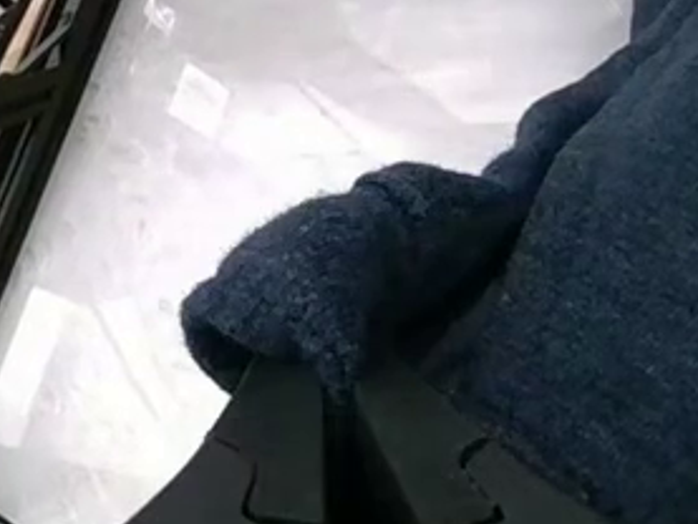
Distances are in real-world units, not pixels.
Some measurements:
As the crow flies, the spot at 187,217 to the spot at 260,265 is 0.29m.
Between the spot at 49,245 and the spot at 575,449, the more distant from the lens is the spot at 49,245.
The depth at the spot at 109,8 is 0.49m.
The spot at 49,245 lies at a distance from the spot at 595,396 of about 0.38m.
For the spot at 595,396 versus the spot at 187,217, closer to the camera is the spot at 595,396.
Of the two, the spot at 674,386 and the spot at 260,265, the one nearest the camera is the spot at 260,265.
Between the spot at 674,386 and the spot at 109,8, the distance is 0.45m.
